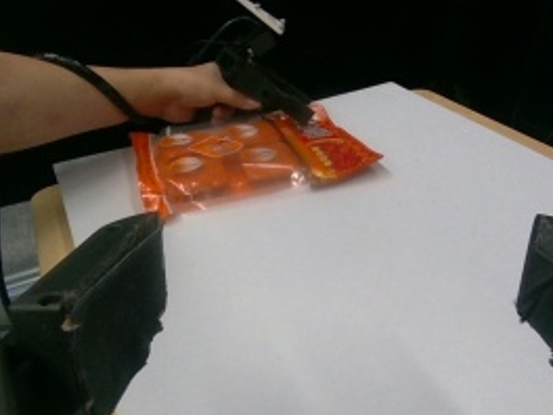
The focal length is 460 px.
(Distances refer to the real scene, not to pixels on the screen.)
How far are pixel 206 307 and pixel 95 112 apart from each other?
0.25 m

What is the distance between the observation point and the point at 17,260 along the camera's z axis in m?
1.42

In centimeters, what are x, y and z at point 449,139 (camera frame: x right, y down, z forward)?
(21.3, -8.4, 55.3)

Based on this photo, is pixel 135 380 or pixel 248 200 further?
pixel 248 200

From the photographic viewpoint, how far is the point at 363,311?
34.0 centimetres

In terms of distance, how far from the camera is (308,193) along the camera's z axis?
18.65 inches

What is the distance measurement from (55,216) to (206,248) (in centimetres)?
18.6

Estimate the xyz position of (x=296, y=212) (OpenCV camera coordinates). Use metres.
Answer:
(0.020, 0.005, 0.448)

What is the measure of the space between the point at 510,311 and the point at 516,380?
6.1 centimetres

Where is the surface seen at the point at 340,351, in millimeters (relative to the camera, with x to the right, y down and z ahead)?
(45, 100, 312)

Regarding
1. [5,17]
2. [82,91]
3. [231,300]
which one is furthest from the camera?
[5,17]

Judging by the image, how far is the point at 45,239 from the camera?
45.4 centimetres

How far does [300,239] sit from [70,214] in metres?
0.24

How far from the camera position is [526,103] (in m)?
1.46

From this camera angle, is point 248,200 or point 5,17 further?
point 5,17

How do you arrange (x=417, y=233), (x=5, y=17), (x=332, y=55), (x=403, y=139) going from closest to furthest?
(x=417, y=233), (x=403, y=139), (x=5, y=17), (x=332, y=55)

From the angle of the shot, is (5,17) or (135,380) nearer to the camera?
(135,380)

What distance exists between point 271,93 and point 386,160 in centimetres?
15.9

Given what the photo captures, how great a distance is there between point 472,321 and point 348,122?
0.35 metres

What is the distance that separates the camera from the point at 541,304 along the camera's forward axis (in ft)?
0.28

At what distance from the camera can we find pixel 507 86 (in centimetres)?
144.9

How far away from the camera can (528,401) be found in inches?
10.70

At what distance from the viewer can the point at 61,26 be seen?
3.516 feet
